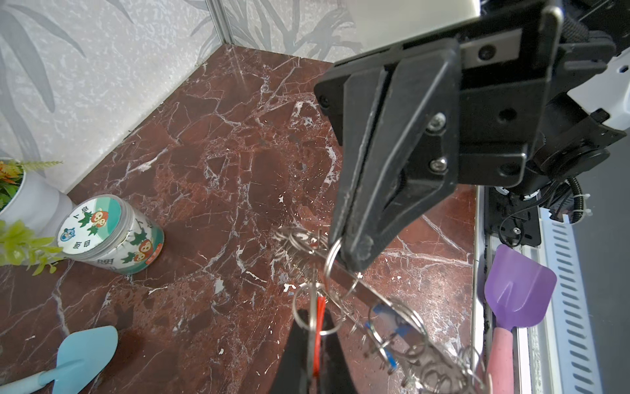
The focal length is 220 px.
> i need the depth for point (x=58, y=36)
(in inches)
About 15.5 inches.
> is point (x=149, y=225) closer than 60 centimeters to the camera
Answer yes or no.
Yes.
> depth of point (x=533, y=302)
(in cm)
About 28.0 centimeters.
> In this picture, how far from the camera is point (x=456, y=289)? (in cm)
About 30.4 centimeters.
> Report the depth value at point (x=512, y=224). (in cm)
About 33.4 centimeters.
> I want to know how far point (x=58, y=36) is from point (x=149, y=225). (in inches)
About 14.7 inches.
